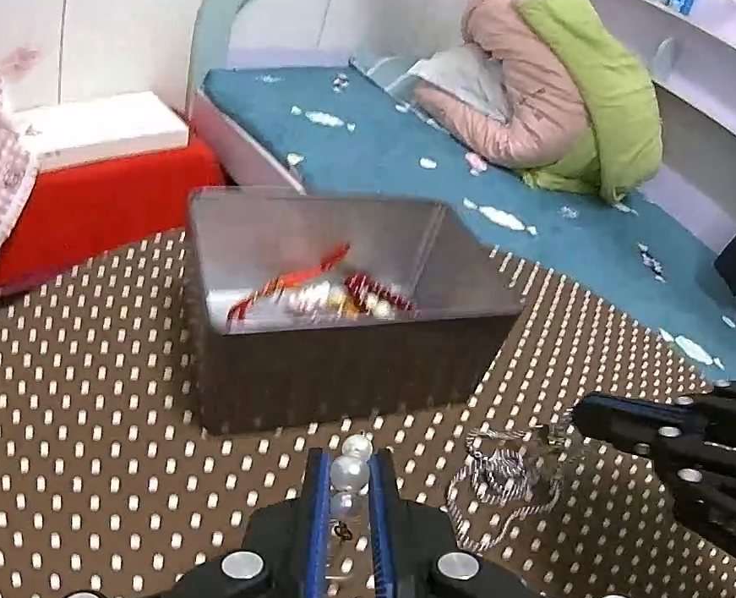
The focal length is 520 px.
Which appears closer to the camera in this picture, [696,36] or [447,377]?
[447,377]

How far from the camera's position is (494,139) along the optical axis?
4.240 ft

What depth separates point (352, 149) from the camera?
3.819 feet

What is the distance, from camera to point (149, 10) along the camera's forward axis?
113.6 cm

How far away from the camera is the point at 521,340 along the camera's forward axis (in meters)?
0.328

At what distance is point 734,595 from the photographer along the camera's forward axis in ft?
0.678

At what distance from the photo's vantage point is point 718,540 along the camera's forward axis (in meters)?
0.126

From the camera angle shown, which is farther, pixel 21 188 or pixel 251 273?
pixel 21 188

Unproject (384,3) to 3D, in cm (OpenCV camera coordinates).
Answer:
(6.5, -99.3, 154.4)

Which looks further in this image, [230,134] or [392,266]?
[230,134]

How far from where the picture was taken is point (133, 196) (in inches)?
43.59

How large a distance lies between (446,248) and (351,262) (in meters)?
0.055

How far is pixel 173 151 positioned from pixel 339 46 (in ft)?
2.452

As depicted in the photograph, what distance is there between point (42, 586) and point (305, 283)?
207mm

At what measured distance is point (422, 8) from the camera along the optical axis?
5.374ft

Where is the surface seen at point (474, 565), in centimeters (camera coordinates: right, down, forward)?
(1.8, 4.2, 7.4)

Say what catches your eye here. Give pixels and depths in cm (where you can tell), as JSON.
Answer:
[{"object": "grey jewelry box", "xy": [340, 315]}, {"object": "red stool", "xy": [95, 197], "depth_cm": 103.8}, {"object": "blue bed", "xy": [433, 163], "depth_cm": 123.0}, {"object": "pearl necklace", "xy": [350, 468]}, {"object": "round brown polka-dot table", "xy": [52, 468], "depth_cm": 18.0}]

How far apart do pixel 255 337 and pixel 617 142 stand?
132.5 centimetres
